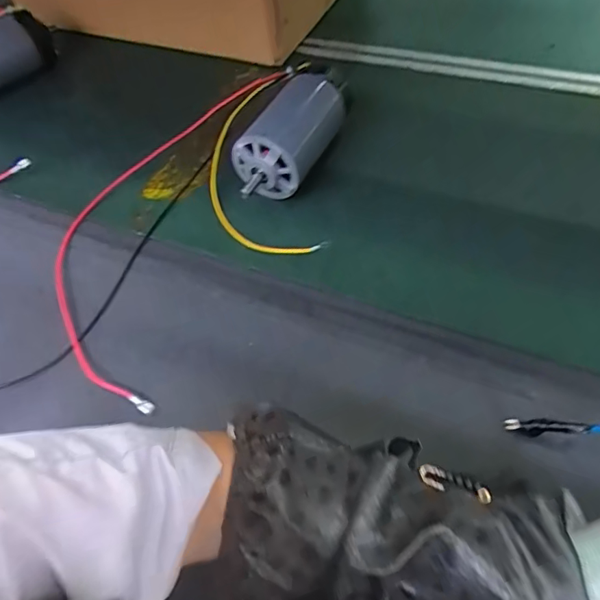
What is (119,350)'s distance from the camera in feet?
1.542

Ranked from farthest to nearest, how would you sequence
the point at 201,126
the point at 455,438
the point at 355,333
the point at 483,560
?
1. the point at 201,126
2. the point at 355,333
3. the point at 455,438
4. the point at 483,560

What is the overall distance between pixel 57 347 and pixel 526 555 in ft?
1.372

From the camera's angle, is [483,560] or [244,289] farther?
[244,289]

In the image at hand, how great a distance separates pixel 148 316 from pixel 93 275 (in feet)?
0.283

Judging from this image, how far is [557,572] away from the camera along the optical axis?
0.824 ft

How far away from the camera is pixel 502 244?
1.582 ft

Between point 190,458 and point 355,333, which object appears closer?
point 190,458

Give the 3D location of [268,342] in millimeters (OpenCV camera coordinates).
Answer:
(-29, 39, 459)

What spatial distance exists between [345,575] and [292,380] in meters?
0.188

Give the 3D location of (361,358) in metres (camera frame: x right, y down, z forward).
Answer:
(0.054, 0.051, 0.438)

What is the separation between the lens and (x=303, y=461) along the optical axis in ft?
0.988

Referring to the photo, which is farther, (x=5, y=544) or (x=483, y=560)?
(x=483, y=560)

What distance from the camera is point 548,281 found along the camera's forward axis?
0.472 meters

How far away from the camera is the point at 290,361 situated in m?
0.445

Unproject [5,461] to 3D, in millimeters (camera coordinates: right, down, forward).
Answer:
(-127, 70, 216)

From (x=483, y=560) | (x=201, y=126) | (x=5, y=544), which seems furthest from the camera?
(x=201, y=126)

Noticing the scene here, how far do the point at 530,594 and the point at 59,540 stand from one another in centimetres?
22.3

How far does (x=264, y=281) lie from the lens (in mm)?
497

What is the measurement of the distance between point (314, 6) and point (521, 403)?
2.251 ft

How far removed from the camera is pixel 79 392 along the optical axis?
44.5 cm

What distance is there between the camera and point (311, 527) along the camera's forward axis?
0.899ft

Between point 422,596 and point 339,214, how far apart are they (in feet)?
1.408
